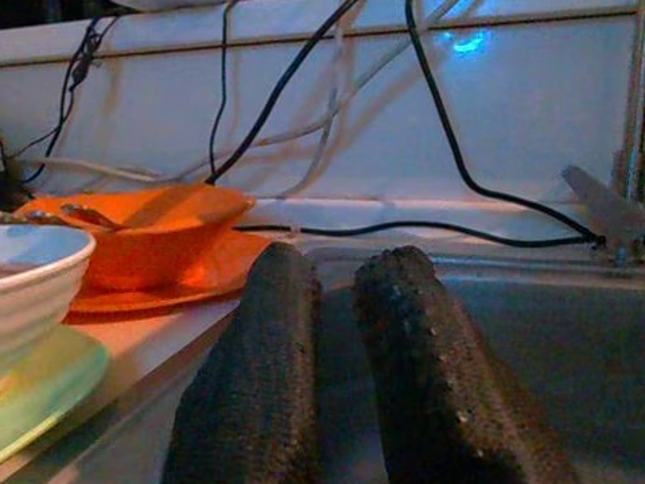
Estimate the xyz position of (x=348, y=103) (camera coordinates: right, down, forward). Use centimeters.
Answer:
(2.6, -14.2, 55.0)

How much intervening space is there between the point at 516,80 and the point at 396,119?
116 millimetres

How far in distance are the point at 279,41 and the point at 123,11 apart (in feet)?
0.637

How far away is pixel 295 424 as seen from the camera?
0.199 ft

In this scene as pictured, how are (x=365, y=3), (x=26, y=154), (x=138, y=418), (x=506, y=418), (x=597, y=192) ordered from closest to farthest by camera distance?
1. (x=506, y=418)
2. (x=138, y=418)
3. (x=597, y=192)
4. (x=365, y=3)
5. (x=26, y=154)

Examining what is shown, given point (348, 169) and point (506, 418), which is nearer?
point (506, 418)

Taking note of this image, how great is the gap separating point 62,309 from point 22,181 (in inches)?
20.80

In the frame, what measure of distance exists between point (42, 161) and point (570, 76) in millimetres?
612

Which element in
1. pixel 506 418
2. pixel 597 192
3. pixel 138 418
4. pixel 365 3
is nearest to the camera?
pixel 506 418

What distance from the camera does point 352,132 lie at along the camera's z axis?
0.559 m

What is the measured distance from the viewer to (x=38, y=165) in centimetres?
68.5

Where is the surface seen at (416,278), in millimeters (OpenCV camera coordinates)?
(15, 6, 85)

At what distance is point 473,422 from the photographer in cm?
6.1

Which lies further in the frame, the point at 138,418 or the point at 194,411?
the point at 138,418

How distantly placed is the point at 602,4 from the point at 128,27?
0.471 metres

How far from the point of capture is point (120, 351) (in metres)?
0.322

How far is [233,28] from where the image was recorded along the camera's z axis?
54.8cm

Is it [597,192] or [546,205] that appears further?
[546,205]

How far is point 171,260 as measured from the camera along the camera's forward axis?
1.314 feet

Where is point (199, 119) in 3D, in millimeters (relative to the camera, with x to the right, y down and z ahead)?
(-138, -137, 597)

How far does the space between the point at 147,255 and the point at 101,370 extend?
0.446 feet

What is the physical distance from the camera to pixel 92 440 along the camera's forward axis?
0.233 meters

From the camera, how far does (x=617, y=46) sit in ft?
1.517
